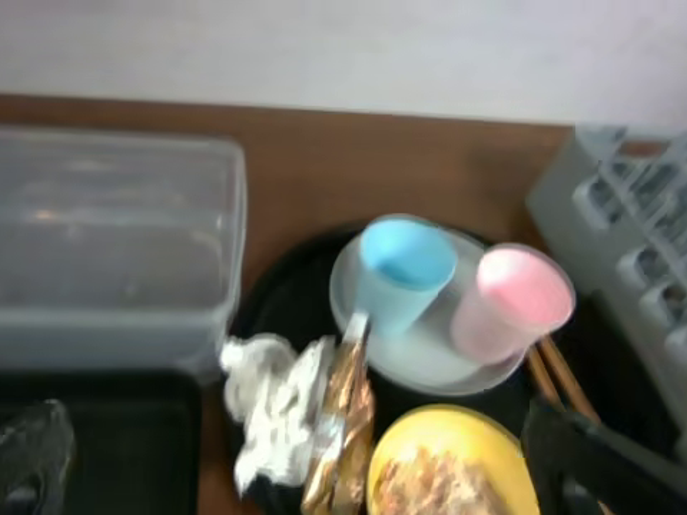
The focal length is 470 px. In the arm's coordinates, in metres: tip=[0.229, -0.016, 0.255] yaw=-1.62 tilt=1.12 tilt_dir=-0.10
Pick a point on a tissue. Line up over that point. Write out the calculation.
Tissue: at (271, 394)
Going straight down, the gripper lands: below the image
Offset right in the image ~ 0.004 m
Offset up in the image ~ 0.093 m
Image right, in the arm's axes = (cos(yaw), sin(yaw)) = (cos(-1.62), sin(-1.62)) = (-0.049, -0.999)
Image up, in the arm's axes = (-sin(yaw), cos(yaw)) = (0.999, -0.049)
Move = offset right * image right + offset up * image up = 0.004 * (-0.049, -0.999) + 0.093 * (0.999, -0.049) = (0.093, -0.009) m
New position = tip + move = (0.229, -0.016) + (0.093, -0.009) = (0.322, -0.025) m
Distance to move = sqrt(0.093**2 + (-0.009)**2) = 0.093 m
Already lined up (within 0.02 m)? 0.093 >= 0.02, so no
